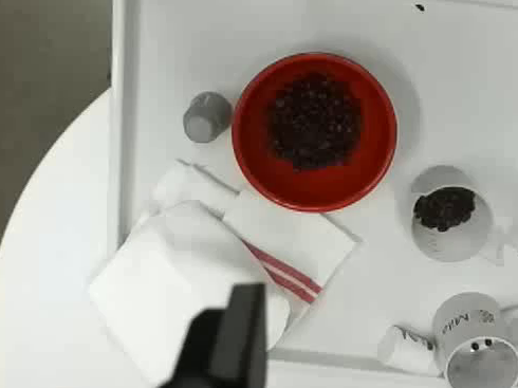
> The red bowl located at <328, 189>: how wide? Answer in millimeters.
169 millimeters
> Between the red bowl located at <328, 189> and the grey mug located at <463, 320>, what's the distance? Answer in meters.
0.21 meters
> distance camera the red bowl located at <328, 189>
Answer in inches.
32 inches
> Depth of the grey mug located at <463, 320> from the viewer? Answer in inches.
34 inches
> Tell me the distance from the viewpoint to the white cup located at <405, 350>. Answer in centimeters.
90 centimeters
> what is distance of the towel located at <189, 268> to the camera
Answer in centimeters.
82 centimeters
